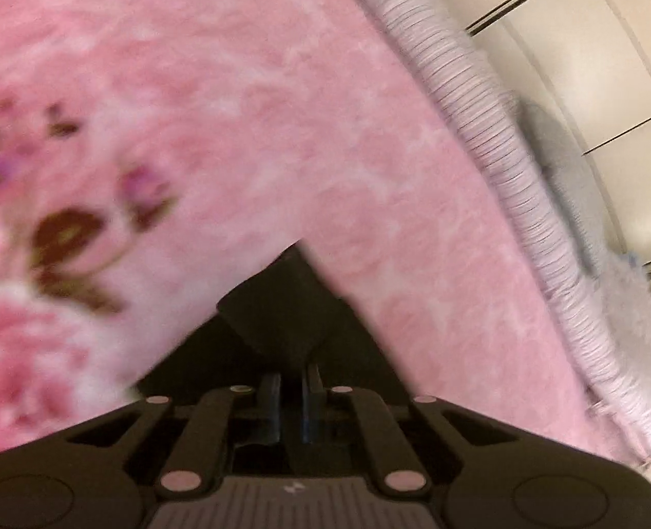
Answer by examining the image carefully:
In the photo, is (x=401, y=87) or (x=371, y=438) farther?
(x=401, y=87)

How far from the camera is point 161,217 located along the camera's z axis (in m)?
0.202

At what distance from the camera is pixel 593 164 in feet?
5.380

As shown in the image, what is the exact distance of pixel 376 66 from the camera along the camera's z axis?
20.29 inches

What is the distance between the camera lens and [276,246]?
26.1 cm

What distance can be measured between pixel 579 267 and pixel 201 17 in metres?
0.793

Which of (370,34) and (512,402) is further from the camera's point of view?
(370,34)

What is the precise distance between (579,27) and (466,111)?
1.509 metres

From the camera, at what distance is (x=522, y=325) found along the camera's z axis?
1.890ft

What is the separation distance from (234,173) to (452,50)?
1.781ft

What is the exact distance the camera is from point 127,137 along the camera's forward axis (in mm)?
200

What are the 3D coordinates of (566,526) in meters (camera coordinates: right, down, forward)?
(0.041, 0.041, 0.042)

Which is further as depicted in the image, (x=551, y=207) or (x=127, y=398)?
(x=551, y=207)

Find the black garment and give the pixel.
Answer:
(280, 305)

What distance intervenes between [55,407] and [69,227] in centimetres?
8.8

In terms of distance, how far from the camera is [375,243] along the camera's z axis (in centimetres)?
35.2

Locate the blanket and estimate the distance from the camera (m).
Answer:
[249,105], 0.293 m

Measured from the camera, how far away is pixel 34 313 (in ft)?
0.438

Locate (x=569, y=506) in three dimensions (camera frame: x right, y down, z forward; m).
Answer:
(0.043, 0.041, 0.046)
